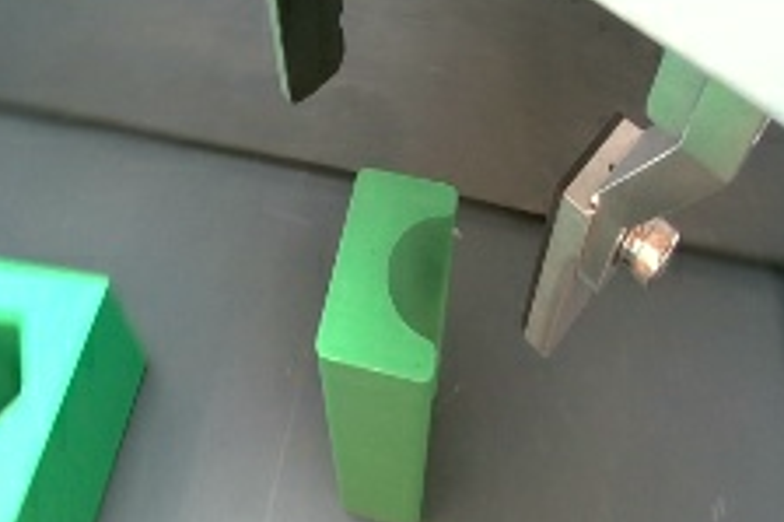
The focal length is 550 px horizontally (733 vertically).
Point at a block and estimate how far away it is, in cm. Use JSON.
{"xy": [379, 341], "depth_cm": 16.2}
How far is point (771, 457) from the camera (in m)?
0.253
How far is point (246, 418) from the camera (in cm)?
26.0
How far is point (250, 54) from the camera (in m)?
0.319
